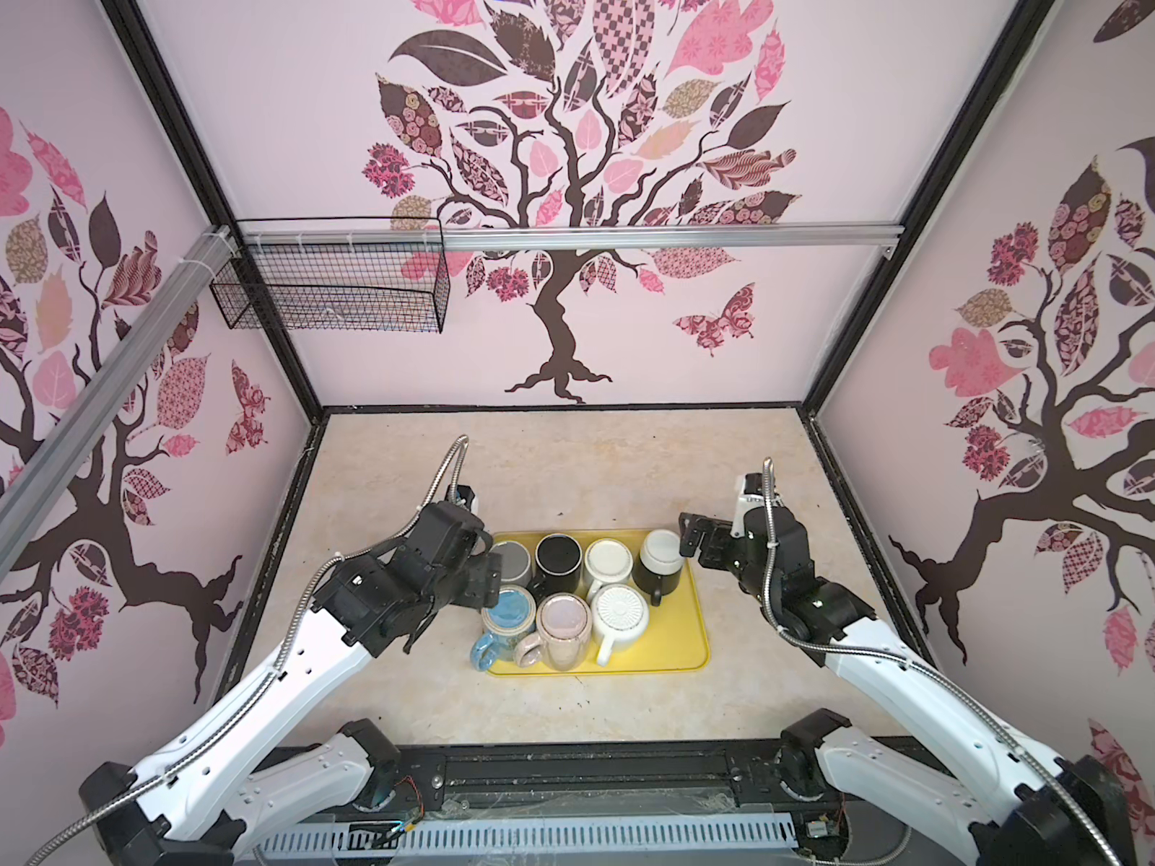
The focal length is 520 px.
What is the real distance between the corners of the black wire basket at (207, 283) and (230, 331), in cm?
8.2
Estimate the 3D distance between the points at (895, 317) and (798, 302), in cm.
17.8
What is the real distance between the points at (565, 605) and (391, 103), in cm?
80.7
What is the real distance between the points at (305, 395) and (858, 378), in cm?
123.5
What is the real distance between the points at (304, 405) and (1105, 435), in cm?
135.9
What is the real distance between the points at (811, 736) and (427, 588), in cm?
51.7
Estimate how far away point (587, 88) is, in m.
0.781
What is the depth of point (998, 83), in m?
0.759
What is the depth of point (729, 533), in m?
0.723
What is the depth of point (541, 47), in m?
0.740
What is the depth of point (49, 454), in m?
0.576
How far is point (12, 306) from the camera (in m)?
0.558
